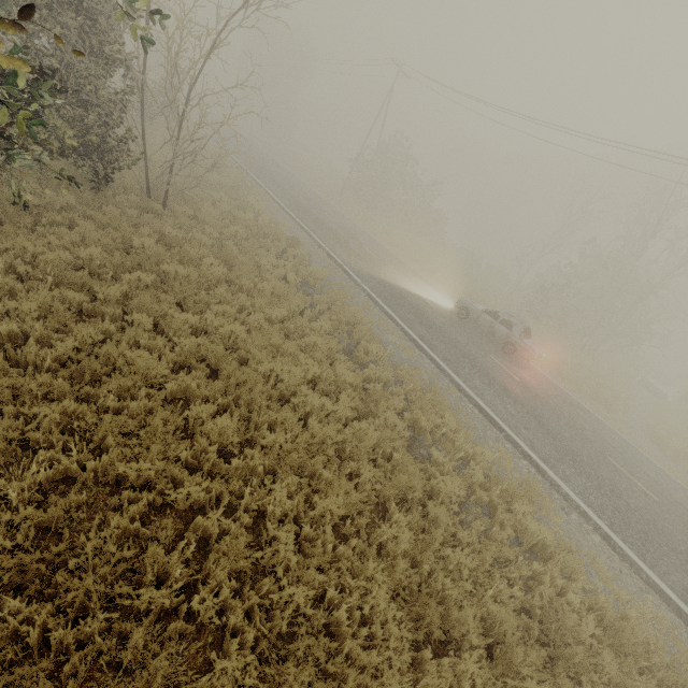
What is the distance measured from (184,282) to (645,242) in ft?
83.4

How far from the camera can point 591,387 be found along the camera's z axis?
1652 centimetres

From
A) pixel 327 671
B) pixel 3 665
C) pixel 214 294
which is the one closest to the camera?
pixel 3 665

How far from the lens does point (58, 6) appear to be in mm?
7926

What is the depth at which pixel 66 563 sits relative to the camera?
3609mm

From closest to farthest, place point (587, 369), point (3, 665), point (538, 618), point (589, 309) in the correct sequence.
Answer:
point (3, 665)
point (538, 618)
point (587, 369)
point (589, 309)

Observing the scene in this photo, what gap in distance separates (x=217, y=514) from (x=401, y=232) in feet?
102

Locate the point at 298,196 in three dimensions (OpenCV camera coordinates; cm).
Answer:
(-319, -1031, 2400)

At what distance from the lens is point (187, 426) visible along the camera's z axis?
561cm

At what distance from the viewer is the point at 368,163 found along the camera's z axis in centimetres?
3478

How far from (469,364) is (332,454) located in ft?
25.8

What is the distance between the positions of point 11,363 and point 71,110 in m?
7.66

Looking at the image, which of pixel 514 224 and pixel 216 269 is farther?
pixel 514 224

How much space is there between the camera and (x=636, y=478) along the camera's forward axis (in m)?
10.4

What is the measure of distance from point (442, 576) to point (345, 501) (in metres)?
1.72

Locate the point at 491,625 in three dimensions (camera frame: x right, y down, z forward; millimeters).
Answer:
(2068, 3933, 4812)

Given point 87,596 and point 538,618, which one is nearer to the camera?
point 87,596

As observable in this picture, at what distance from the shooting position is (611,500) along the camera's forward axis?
8781mm

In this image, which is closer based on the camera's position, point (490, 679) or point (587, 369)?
point (490, 679)

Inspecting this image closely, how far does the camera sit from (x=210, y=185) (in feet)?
53.6

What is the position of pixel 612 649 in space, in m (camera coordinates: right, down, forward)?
(4.06, 4.63, 5.21)

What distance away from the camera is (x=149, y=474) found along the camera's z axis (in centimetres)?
446

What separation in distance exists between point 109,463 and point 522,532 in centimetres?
725
